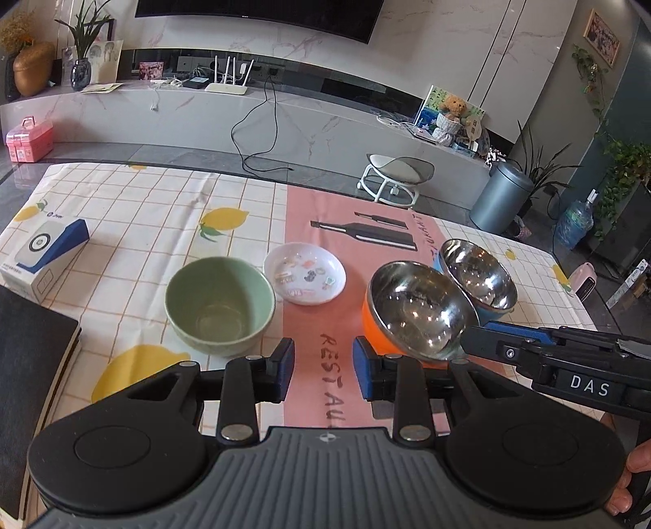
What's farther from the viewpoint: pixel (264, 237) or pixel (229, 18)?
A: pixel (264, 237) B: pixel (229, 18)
B
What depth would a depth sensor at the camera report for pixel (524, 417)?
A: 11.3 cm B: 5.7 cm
B
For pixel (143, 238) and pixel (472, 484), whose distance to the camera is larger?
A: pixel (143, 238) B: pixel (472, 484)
A
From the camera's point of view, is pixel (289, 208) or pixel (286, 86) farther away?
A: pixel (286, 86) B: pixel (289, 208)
A
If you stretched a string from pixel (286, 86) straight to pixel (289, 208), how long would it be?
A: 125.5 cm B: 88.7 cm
A
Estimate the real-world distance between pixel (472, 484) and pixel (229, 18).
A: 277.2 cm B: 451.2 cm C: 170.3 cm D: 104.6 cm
C
